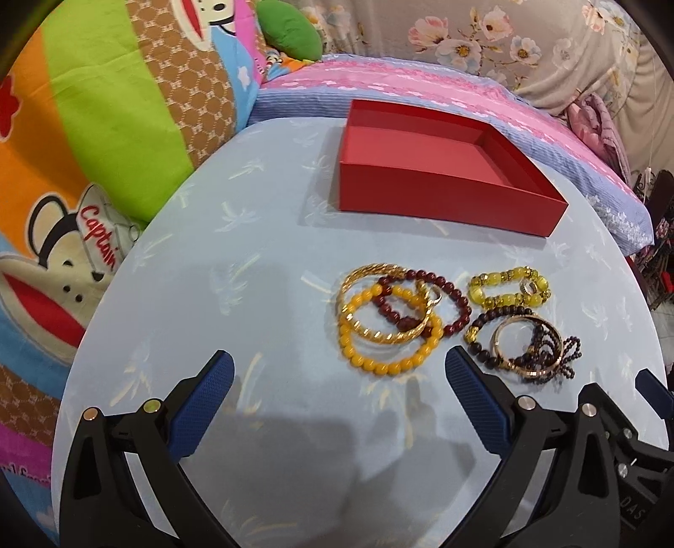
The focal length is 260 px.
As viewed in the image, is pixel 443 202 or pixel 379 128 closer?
pixel 443 202

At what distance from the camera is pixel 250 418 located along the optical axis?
0.402 feet

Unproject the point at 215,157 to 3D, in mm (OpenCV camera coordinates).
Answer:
(-171, -163, 309)

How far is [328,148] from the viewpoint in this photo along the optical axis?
31.6 centimetres

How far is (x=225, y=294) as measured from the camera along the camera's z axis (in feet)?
0.566

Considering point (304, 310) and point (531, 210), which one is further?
point (531, 210)

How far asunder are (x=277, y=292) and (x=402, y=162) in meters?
0.227

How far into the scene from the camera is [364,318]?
0.539ft

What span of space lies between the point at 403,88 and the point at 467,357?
0.619 meters

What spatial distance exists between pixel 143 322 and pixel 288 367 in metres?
0.120

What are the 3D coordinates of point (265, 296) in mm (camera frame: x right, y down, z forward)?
(-50, 15, 173)

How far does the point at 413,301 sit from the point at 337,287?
53 mm

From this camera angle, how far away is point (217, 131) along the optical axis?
1.049 ft

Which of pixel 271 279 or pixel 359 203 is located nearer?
pixel 271 279

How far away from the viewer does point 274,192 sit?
0.248m

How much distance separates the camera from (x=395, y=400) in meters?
0.132

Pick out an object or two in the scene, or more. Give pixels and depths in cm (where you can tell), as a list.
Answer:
- bracelets (392, 316)
- red box (442, 186): 19.5 cm

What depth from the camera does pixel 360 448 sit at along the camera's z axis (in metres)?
0.115
